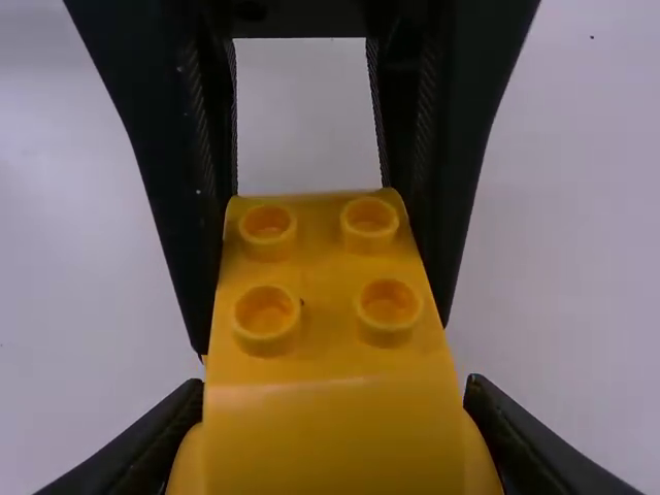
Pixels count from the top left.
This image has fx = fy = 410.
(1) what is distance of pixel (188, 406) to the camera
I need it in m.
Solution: 0.080
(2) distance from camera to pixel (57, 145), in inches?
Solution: 7.4
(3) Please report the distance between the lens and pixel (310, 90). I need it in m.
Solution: 0.222
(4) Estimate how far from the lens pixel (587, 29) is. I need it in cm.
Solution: 27.8
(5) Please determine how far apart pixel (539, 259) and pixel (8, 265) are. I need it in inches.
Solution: 7.3
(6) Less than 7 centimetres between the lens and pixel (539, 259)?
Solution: No.
